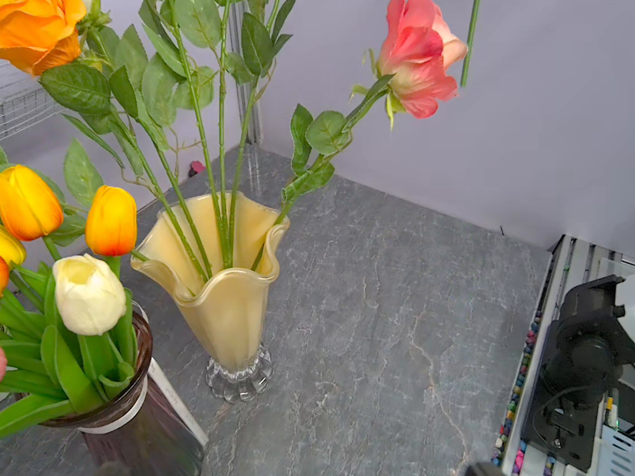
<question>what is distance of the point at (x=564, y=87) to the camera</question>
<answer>61.6 centimeters.</answer>
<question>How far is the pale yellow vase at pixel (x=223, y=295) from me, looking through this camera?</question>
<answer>32.9 centimeters.</answer>
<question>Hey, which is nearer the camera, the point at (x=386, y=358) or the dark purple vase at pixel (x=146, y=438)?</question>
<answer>The dark purple vase at pixel (x=146, y=438).</answer>
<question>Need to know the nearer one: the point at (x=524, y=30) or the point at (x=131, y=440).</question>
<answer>The point at (x=131, y=440).</answer>
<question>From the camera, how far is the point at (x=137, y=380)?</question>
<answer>25.8 centimeters.</answer>
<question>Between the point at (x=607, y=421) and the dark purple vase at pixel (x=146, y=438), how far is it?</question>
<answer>53.1 centimeters.</answer>
